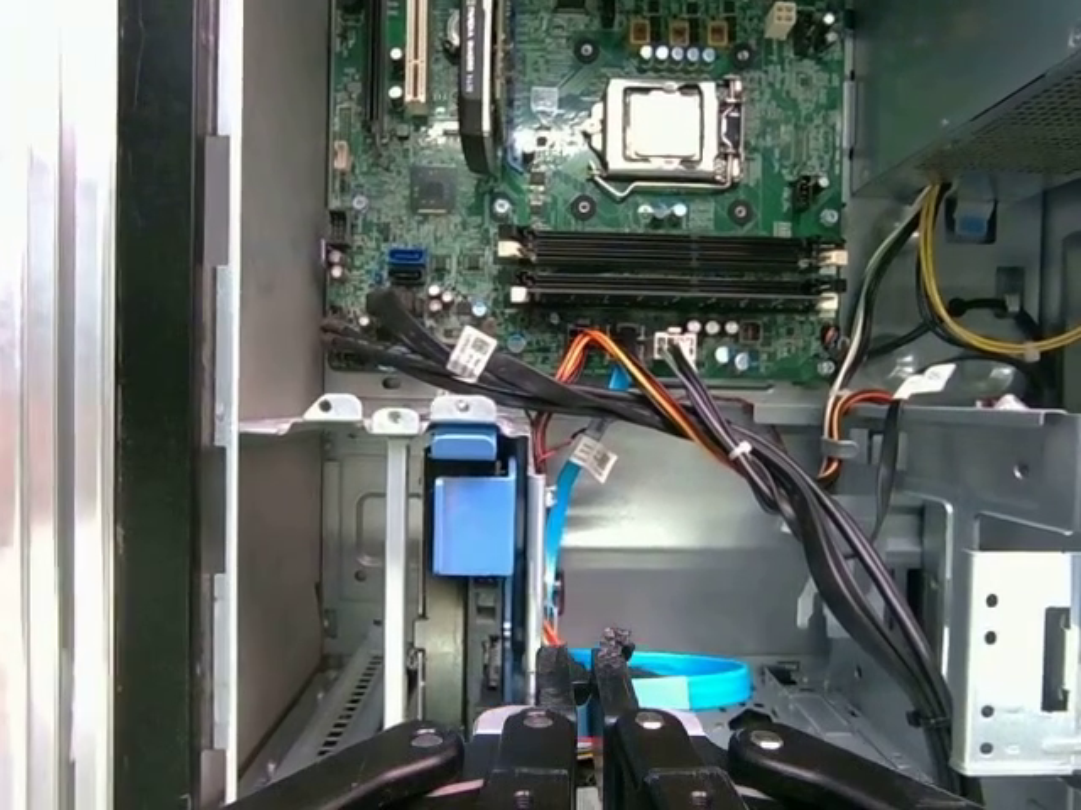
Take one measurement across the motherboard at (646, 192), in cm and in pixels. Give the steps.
Real span ≈ 24.5 cm
Opposite edges: (328, 192), (841, 192)
Apparent span = 841 - 328 = 513 px
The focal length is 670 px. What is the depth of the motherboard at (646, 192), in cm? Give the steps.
Distance from the camera = focal length * real span / apparent span = 670 * 24.5 / 513 = 32.0 cm
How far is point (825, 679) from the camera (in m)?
0.330
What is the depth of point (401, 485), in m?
0.179
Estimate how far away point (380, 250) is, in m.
0.312
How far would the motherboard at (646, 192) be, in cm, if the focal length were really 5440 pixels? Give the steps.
Distance from the camera = focal length * real span / apparent span = 5440 * 24.5 / 513 = 259.8 cm
